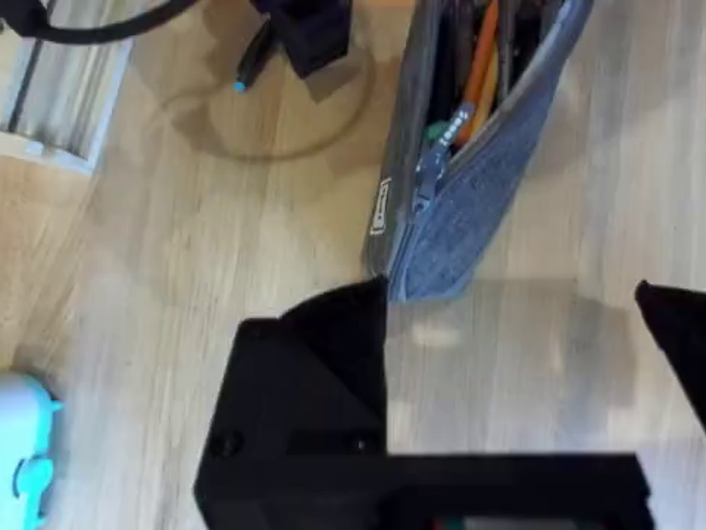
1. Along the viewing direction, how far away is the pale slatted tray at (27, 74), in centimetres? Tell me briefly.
The pale slatted tray at (27, 74) has a depth from the camera of 41.2 centimetres.
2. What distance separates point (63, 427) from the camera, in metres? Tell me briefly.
The distance from the camera to point (63, 427) is 0.423 metres.
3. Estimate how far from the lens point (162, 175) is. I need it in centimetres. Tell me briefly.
Measured from the camera, point (162, 175) is 43.2 centimetres away.
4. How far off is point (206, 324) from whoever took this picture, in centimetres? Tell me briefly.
From the viewpoint of this photo, point (206, 324) is 41.1 centimetres away.
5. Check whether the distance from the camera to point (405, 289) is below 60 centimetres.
yes
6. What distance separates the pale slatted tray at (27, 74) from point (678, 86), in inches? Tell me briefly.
A string stretched from the pale slatted tray at (27, 74) to point (678, 86) would measure 18.6 inches.
